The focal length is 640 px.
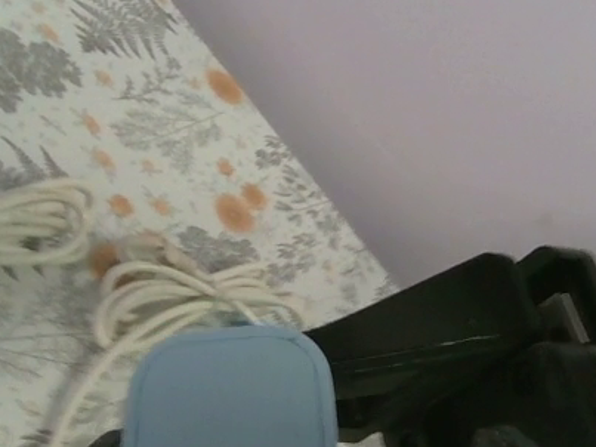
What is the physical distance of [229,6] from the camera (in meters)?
0.736

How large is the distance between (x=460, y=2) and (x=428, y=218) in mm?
224

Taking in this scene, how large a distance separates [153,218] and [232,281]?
0.267 ft

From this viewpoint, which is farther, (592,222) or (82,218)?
(592,222)

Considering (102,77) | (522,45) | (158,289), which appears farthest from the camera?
(522,45)

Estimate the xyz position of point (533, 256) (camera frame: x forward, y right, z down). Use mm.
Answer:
(152, 56, 8)

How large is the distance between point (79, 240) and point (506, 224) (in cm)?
44.0

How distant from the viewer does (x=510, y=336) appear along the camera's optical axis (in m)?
0.129

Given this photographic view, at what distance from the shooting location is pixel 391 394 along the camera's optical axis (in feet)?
0.460

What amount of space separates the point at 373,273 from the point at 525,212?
167 mm

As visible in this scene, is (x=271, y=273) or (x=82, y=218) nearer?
(x=82, y=218)

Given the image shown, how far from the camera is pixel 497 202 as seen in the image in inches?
26.12

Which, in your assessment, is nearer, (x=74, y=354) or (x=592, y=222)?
(x=74, y=354)

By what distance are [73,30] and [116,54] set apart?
42 mm

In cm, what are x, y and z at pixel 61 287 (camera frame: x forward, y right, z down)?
(41.5, -15.4, 4.2)

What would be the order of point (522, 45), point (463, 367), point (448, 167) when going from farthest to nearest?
point (448, 167) > point (522, 45) > point (463, 367)

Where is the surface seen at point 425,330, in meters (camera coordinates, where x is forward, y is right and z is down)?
(0.126, 0.025, 0.021)

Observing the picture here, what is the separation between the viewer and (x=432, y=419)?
157 mm

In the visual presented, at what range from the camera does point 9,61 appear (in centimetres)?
49.5

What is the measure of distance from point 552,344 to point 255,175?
0.509 metres

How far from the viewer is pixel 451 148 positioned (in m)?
0.667

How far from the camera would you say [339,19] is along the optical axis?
0.680 meters

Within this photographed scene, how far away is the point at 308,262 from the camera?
0.610 m
